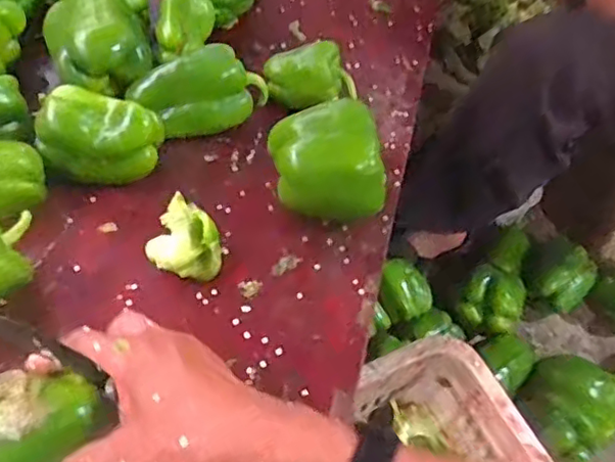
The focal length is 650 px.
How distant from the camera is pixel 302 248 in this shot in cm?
56.0

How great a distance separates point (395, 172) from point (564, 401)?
0.42m

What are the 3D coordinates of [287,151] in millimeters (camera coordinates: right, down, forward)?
(-17, -66, 538)

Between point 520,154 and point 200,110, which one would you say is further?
point 520,154

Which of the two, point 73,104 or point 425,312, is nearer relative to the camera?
point 73,104

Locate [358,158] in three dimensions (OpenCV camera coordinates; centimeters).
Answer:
(4.0, -5.8, 52.0)

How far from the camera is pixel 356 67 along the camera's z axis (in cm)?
70.8

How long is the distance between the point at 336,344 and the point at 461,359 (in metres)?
0.16

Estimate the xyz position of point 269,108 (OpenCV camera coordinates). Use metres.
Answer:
(-0.039, -0.124, 0.652)

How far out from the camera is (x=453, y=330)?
87.7cm

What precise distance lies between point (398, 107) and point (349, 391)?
0.32 metres

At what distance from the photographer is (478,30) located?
940 mm

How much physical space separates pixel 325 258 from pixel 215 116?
0.17 meters

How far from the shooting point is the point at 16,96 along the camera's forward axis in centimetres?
55.1

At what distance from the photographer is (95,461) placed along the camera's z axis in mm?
379

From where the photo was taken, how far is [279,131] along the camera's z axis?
55.7 cm

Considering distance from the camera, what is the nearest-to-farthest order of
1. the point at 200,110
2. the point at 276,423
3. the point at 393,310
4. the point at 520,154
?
the point at 276,423 < the point at 200,110 < the point at 520,154 < the point at 393,310

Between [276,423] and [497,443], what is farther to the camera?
[497,443]

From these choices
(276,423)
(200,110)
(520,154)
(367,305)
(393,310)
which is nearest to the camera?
(276,423)

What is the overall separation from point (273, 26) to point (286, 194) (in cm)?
29.4

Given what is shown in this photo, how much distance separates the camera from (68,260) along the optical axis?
0.54 m

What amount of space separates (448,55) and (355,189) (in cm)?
50.3

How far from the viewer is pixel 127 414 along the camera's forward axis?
378 millimetres
